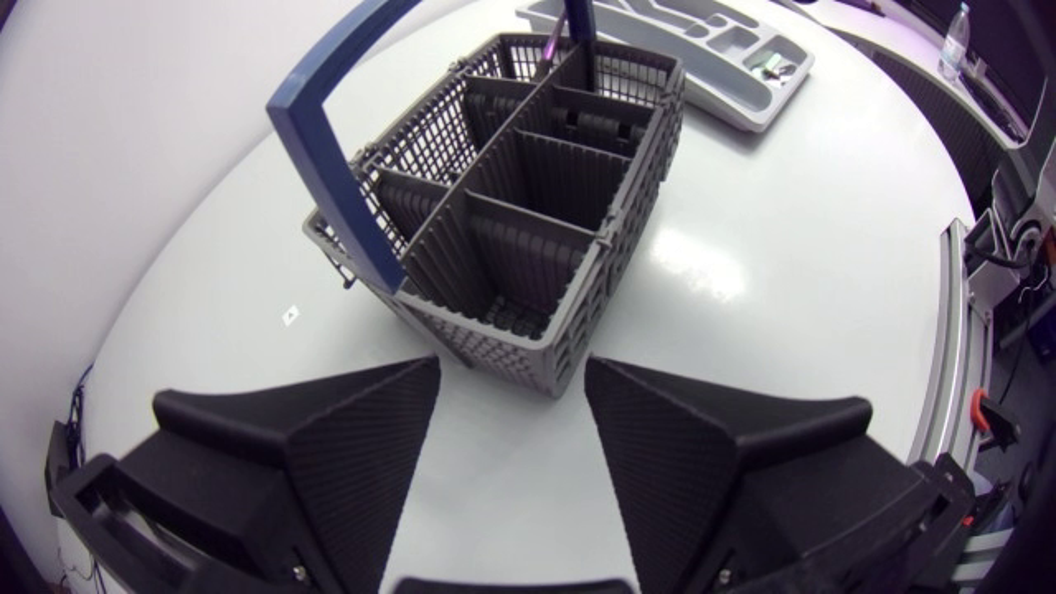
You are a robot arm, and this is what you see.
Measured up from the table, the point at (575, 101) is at 9.3 cm.
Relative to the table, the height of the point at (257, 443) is 20.4 cm.
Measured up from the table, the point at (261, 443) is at 20.4 cm.
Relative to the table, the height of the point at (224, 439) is 20.5 cm.
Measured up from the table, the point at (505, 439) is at 0.0 cm.
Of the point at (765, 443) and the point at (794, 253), the point at (765, 443) is higher.
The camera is 24.1 cm above the table.
